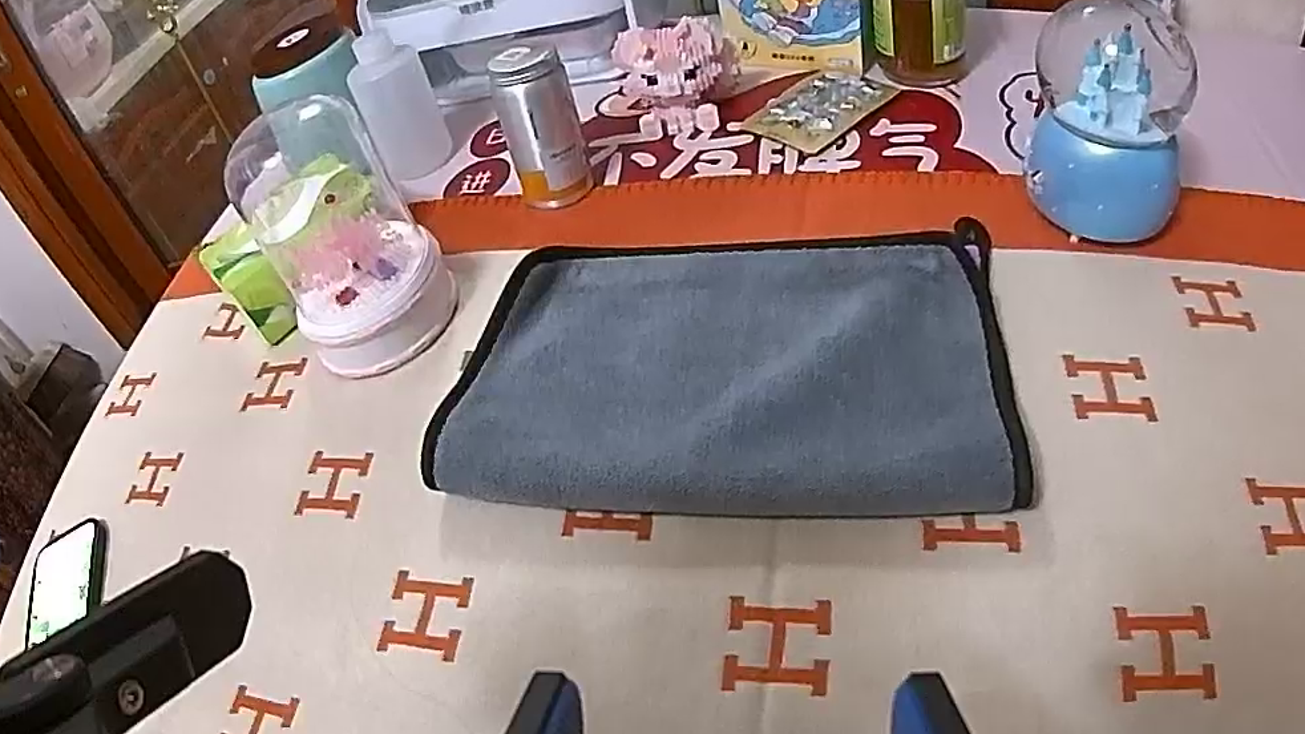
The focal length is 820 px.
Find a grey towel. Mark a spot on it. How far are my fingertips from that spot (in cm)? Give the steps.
Where the fingertips would meet: at (742, 703), depth: about 12.9 cm
Grey towel: at (766, 378), depth: about 41.5 cm
Ahead = object depth - fingertip depth = 41.5 - 12.9 = 28.6 cm
Right of the fingertips: about 1.4 cm
Down from the fingertips: about -8.8 cm
Distance = sqrt(ahead^2 + right^2 + down^2) = sqrt(28.6^2 + 1.4^2 + (-8.8)^2) = 30.0 cm
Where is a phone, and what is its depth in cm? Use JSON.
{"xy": [71, 564], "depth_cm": 42.3}
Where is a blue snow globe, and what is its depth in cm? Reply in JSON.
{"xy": [1112, 53], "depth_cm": 38.4}
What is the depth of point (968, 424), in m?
0.374
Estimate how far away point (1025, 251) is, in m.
0.465
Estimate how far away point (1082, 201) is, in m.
0.438
